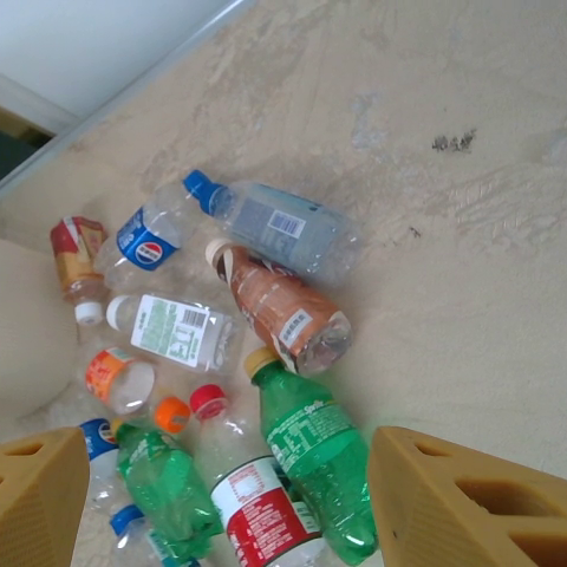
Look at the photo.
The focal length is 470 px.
Query: Would a rightward sideways sweep of the gripper, in the camera's view, be the direction that could clip the green bottle seen at 315,443?
Result: Yes.
Query: If the image is covered over from the bottom upward, is the green bottle seen at 315,443 hidden before the white-labelled bottle seen at 189,333?
Result: Yes.
Query: Suppose the green bottle seen at 315,443 is pushed on its left side, camera view. Does it slide toward the white-labelled bottle seen at 189,333?
Result: No.
Query: If you cropped rows off the top of the photo one at a time, which of the white-labelled bottle seen at 189,333 or the green bottle seen at 315,443 would disappear first?
Result: The white-labelled bottle.
